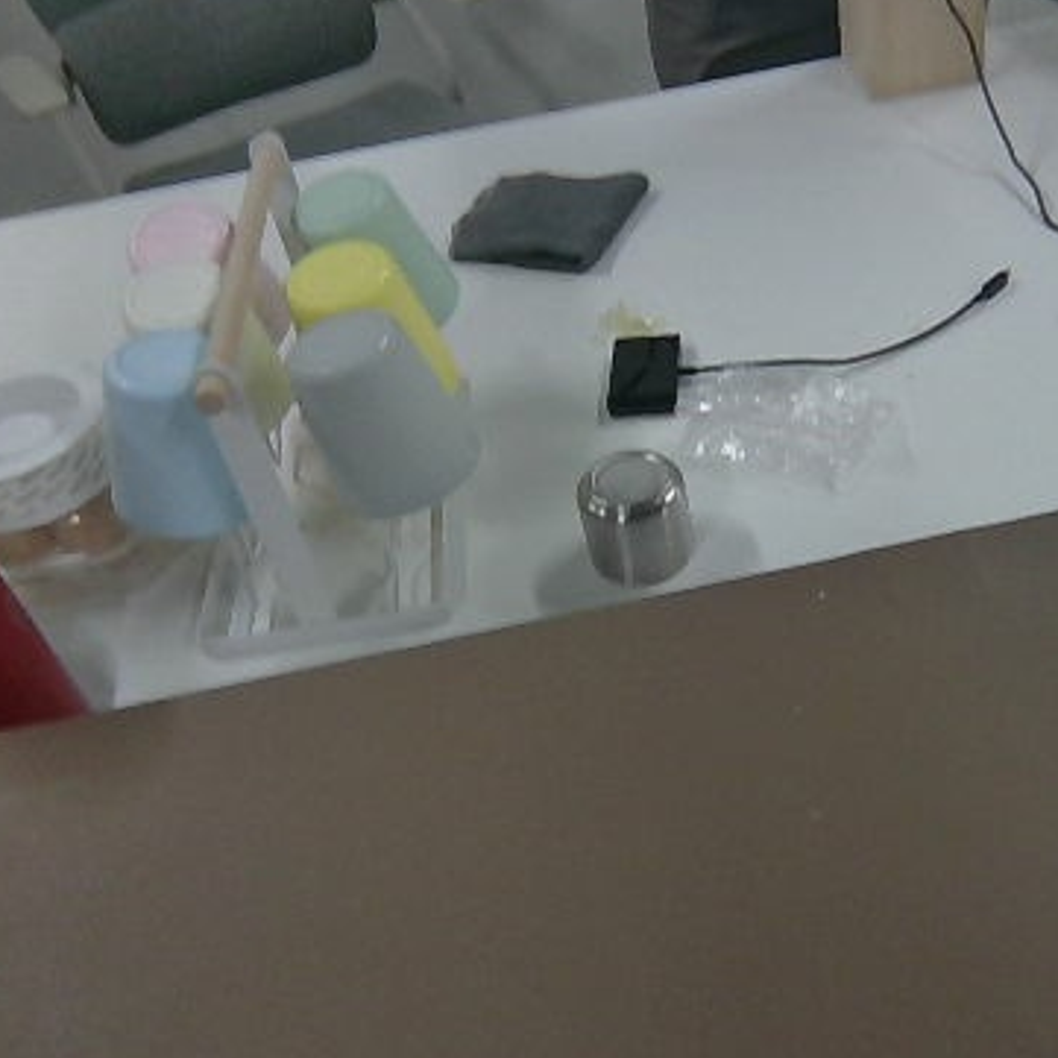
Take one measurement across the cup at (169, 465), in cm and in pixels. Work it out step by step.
Real size ≈ 10.1 cm
Edges: (138, 338), (187, 537)
Size in the image = √((187 − 138)² + (537 − 338)²) = 205 px
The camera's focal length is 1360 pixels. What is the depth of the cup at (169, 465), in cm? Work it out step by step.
Distance from the camera = focal length × real size / size in the image = 1360 × 10.1 / 205 = 67.0 cm
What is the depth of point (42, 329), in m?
0.970
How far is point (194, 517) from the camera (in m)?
0.689
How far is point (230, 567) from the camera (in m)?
0.745
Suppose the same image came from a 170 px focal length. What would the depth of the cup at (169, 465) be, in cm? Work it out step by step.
Distance from the camera = focal length × real size / size in the image = 170 × 10.1 / 205 = 8.4 cm
